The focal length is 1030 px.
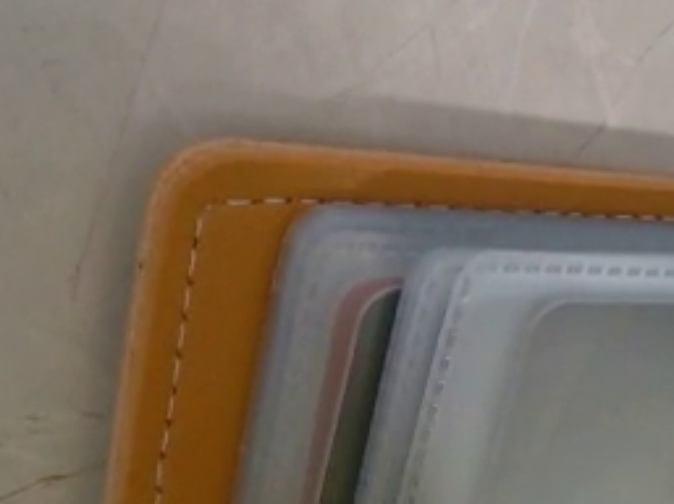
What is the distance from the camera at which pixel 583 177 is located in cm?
9.2

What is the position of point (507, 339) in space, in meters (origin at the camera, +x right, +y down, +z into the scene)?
(0.014, 0.007, 0.082)

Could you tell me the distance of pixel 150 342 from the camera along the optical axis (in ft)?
0.261

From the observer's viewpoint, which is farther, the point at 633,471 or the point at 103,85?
the point at 633,471

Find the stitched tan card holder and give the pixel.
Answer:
(163, 439)

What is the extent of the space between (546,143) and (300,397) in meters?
0.032

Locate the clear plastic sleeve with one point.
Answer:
[360,387]

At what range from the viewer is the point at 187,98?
76 millimetres

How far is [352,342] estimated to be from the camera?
80 mm

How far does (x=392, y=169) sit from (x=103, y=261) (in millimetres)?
23

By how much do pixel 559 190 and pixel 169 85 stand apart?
36 millimetres

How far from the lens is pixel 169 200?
76 millimetres

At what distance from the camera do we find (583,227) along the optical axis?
90 mm

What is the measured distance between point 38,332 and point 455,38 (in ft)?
0.130

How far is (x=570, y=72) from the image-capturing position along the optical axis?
0.089m

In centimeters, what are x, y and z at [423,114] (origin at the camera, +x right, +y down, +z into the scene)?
(0.7, -1.1, 8.5)

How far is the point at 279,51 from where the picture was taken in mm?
78
